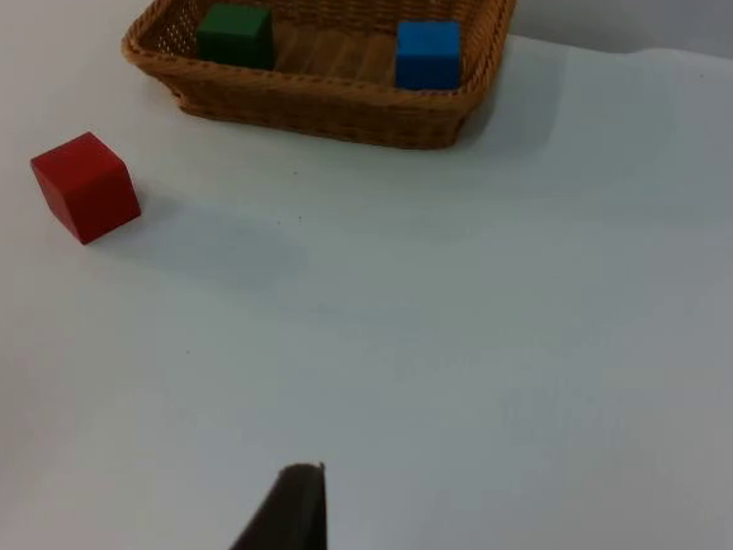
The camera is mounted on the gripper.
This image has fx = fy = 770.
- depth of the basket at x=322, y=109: 605 mm.
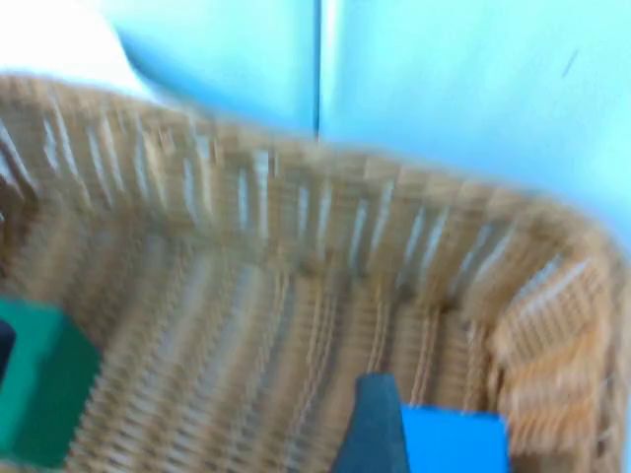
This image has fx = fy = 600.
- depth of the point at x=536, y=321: 250 mm.
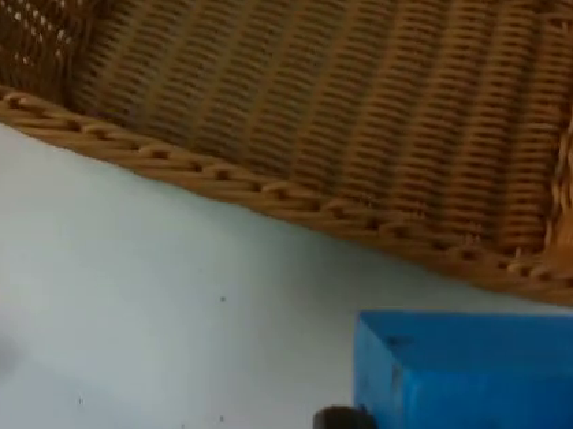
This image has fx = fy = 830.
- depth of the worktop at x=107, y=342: 356 mm.
